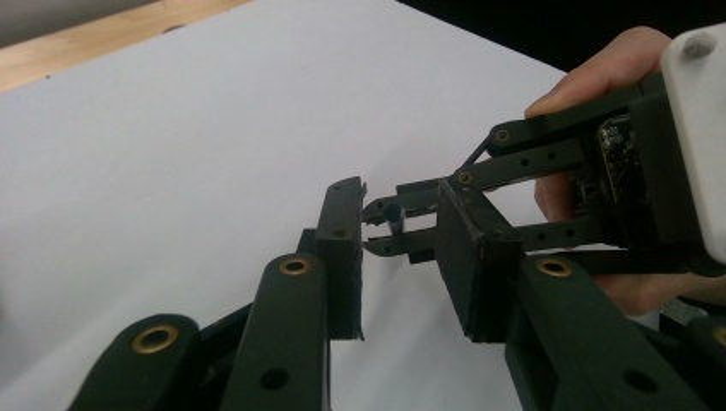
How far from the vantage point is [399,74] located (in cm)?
39.9

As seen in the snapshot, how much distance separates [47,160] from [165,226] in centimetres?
10.6

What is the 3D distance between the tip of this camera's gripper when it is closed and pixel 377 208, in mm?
47

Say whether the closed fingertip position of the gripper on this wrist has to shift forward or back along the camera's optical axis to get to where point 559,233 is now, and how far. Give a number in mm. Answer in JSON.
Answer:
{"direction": "forward", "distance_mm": 28}

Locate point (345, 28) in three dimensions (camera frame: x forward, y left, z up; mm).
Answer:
(445, 22, 213)

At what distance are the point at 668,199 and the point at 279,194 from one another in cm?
22.5

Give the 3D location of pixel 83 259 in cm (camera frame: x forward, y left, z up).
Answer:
(21.8, 16.6, -3.2)

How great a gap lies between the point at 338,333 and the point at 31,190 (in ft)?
0.884

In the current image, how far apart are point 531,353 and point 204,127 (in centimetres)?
30.0

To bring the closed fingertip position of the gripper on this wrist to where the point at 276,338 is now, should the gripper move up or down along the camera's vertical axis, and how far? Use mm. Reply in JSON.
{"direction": "down", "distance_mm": 18}

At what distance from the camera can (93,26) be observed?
40.5 cm

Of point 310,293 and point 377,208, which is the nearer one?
point 310,293

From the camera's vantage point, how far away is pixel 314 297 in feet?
0.214

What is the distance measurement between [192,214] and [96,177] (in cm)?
7.6

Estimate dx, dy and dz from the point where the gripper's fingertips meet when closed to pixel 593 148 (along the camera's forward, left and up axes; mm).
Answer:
(28, -77, 24)

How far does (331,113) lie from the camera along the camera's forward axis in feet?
1.117

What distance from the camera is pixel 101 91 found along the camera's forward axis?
1.026 feet

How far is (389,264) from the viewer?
24.9 centimetres

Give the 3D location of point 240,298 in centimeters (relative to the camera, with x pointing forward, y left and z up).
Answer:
(21.8, 7.2, -5.5)

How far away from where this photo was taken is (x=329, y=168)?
11.70 inches

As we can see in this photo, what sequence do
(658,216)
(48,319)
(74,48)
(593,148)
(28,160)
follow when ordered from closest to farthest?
(658,216)
(593,148)
(48,319)
(28,160)
(74,48)

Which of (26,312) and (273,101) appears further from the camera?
(273,101)

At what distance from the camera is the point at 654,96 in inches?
3.97

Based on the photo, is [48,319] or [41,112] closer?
[48,319]

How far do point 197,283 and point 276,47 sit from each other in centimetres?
28.0

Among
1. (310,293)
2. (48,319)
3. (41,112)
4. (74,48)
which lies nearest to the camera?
(310,293)

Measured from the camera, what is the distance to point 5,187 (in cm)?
24.1
